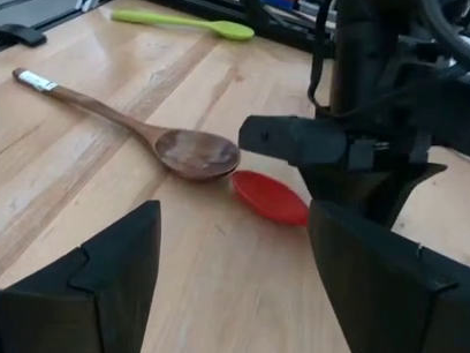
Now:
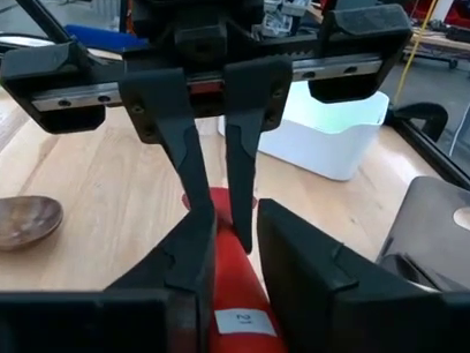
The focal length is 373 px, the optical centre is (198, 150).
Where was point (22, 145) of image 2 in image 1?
[196, 84]
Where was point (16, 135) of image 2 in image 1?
[191, 73]
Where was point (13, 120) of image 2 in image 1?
[188, 58]
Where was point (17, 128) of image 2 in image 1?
[192, 67]
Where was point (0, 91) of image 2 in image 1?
[177, 29]
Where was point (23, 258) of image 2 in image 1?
[199, 190]
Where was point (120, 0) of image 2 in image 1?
out of view
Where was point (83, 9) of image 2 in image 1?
out of view
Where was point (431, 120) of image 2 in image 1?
out of view
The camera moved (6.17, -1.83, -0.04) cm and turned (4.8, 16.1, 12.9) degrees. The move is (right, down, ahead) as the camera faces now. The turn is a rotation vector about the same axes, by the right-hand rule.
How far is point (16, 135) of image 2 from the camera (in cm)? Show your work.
Match in image 1: (191, 73)
Lens distortion: small
Corrected for the turn = (191, 73) rotated by (-4.8, -16.1, -12.9) degrees = (70, 118)
Shift in x = 70 − 16 = 54 px
Pixels from centre = 70 − 198 = -128 px
Depth = (focal length × move right − pixels from centre × move ahead) ÷ shift = (373 × 6.17 − (-128) × (-0.04)) ÷ 54 = (2301.41 − 5.12) ÷ 54 = 2296.29 ÷ 54 = 42.5 cm
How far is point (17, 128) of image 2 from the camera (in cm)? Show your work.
Match in image 1: (192, 67)
Lens distortion: small
Corrected for the turn = (192, 67) rotated by (-4.8, -16.1, -12.9) degrees = (70, 111)
Shift in x = 70 − 17 = 53 px
Pixels from centre = 70 − 198 = -128 px
Depth = (focal length × move right − pixels from centre × move ahead) ÷ shift = (373 × 6.17 − (-128) × (-0.04)) ÷ 53 = (2301.41 − 5.12) ÷ 53 = 2296.29 ÷ 53 = 43.3 cm
